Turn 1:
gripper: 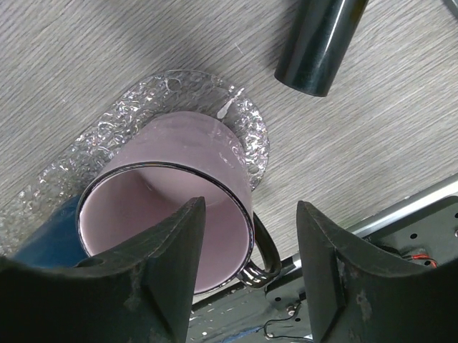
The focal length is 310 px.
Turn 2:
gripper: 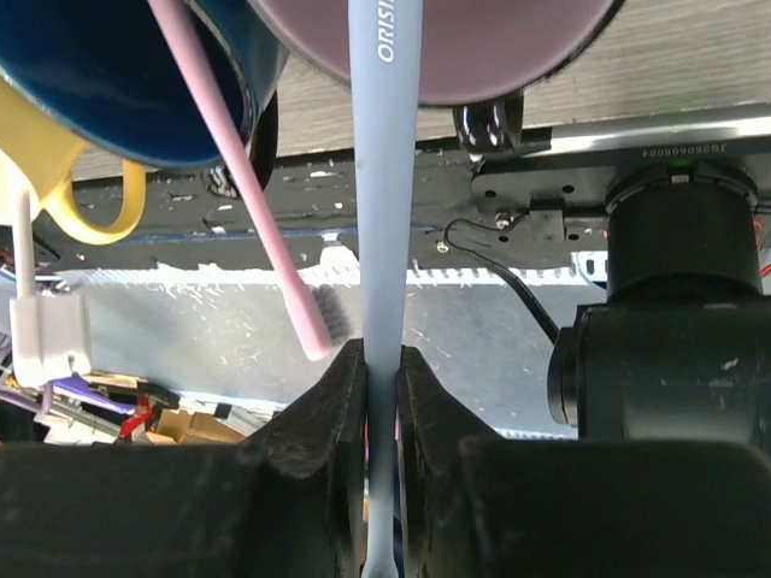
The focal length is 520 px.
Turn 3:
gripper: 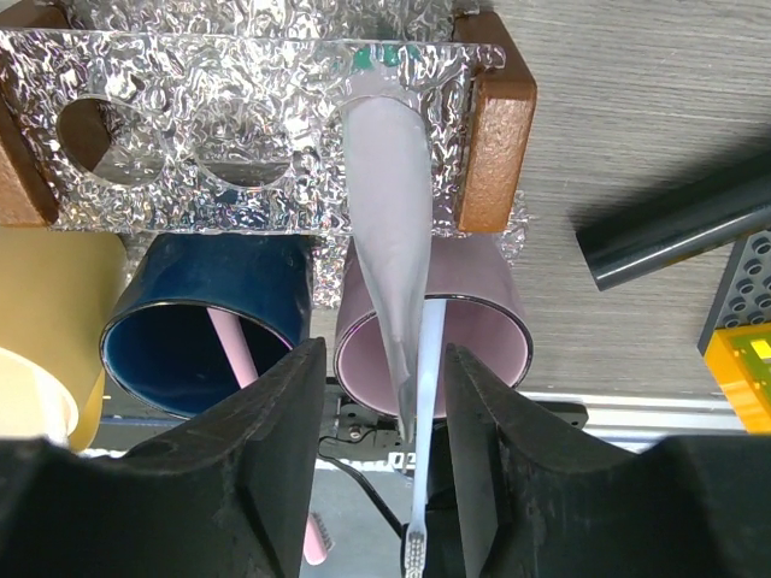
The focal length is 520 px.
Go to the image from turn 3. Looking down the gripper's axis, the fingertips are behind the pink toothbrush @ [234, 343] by 6.0 cm.
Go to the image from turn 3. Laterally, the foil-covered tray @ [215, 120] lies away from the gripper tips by 5.7 cm left.
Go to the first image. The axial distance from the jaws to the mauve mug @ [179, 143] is 2.7 cm.
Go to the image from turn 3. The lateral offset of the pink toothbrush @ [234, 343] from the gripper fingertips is 7.5 cm left.
